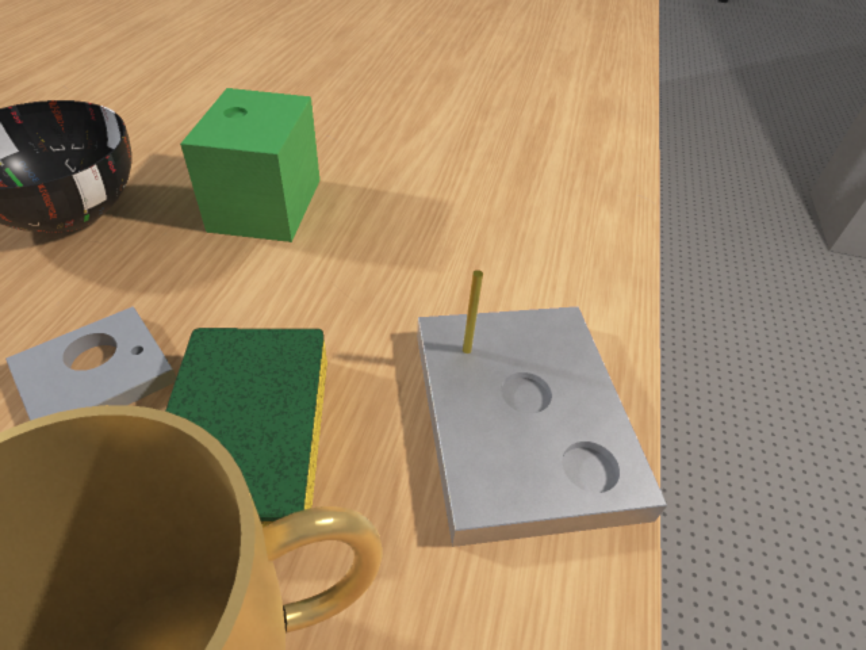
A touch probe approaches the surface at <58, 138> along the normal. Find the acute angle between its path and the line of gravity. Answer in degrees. 67
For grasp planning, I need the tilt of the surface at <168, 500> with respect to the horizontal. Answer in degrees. 87
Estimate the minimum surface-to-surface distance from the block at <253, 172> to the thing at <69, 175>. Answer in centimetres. 5
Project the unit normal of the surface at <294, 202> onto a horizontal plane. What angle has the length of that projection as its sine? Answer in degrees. 90
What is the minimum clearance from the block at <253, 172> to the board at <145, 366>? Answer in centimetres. 9
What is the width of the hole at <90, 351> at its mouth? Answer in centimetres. 3
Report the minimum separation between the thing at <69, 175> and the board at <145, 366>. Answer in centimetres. 8
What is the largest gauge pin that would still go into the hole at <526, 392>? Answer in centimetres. 3
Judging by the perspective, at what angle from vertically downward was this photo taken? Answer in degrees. 43
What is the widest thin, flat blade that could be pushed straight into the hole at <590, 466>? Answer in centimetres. 3
